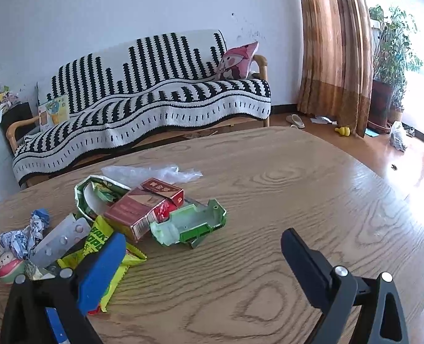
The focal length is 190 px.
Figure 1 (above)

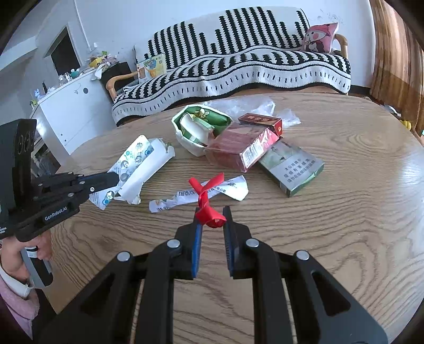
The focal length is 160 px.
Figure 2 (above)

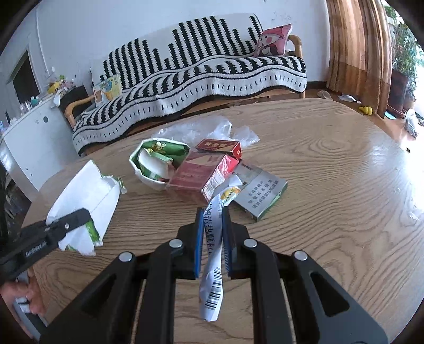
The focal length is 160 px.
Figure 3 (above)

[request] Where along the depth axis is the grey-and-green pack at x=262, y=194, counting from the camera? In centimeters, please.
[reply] 17.0
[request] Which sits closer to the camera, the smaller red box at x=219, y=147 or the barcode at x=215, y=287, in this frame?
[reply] barcode
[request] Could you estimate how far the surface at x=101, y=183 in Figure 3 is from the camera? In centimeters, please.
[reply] 16.7
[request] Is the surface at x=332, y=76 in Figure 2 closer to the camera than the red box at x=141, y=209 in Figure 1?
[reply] no
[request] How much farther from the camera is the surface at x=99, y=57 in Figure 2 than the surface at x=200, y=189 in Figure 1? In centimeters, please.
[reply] 82.6
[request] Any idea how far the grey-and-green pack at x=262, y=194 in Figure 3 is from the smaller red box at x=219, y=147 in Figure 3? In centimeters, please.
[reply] 8.0
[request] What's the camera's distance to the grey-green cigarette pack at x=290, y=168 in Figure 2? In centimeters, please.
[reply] 16.1
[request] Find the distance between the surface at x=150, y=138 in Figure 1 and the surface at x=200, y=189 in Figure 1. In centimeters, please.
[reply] 70.6
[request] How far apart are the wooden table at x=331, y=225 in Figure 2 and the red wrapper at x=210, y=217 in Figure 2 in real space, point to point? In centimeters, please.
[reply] 11.5
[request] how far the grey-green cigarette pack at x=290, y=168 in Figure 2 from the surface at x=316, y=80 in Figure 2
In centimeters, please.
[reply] 86.3
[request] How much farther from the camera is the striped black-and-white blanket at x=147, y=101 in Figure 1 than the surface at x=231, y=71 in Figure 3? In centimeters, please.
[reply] 13.3
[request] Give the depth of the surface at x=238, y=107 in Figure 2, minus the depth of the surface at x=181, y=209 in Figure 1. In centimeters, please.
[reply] 4.9
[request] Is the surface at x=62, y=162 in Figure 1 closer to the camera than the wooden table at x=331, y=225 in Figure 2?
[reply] no
